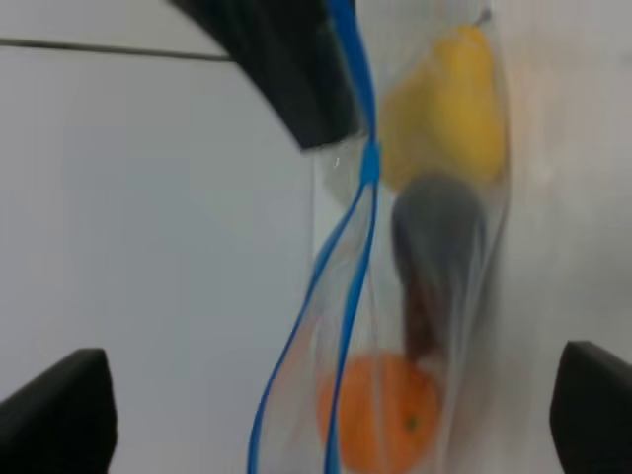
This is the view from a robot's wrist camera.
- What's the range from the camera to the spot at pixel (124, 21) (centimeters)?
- 45.6 cm
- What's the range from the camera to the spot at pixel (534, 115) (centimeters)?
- 24.9 cm
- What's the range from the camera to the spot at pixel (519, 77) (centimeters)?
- 25.7 cm
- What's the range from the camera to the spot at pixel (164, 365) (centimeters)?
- 45.5 cm
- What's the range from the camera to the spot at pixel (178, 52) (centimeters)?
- 45.6 cm
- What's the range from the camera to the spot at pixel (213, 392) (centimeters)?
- 45.6 cm
